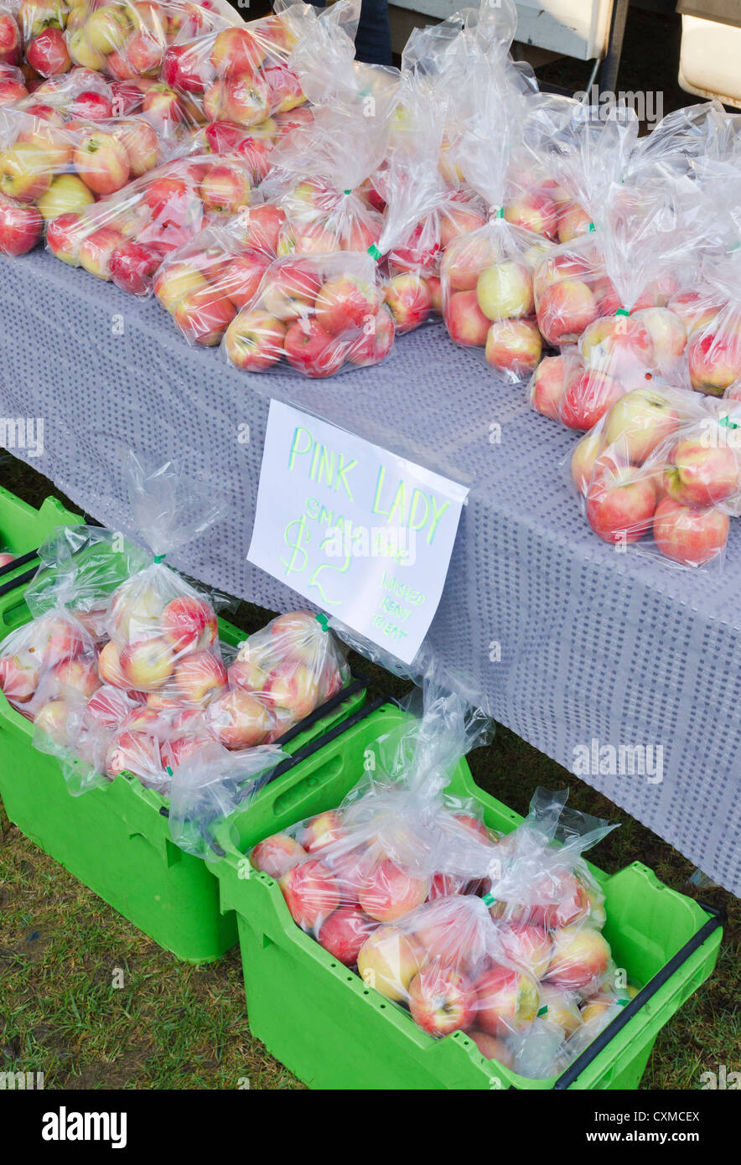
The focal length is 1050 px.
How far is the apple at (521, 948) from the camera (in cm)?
131.2
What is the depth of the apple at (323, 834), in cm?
144.6
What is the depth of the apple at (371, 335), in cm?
144.4
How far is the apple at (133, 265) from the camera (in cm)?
156.8
